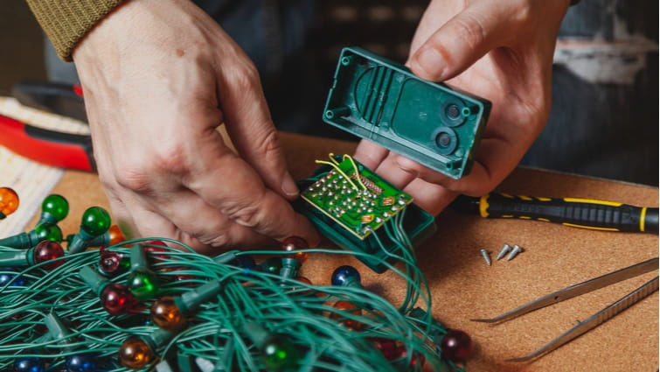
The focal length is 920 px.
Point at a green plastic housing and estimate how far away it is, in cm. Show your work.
Location: (406, 112)
Edges: (334, 79), (477, 145)
Size in pixels = √((477 − 334)² + (145 − 79)²) = 157 px
Actual size ≈ 7.5 cm
Depth = focal length × actual size / size in pixels = 920 × 7.5 / 157 = 43.9 cm
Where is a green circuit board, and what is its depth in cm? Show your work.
Location: (356, 198)
Edges: (309, 186), (404, 208)
Size in pixels = √((404 − 309)² + (208 − 186)²) = 98 px
Actual size ≈ 4.8 cm
Depth = focal length × actual size / size in pixels = 920 × 4.8 / 98 = 45.1 cm
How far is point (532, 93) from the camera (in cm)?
49.8
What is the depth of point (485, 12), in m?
0.436
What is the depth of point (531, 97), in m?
0.500
